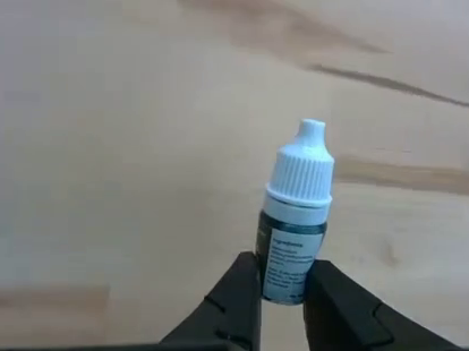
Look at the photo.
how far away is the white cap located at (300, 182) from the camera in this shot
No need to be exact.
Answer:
Around 9 centimetres.
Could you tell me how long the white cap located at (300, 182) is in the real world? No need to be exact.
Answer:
Around 2 centimetres.
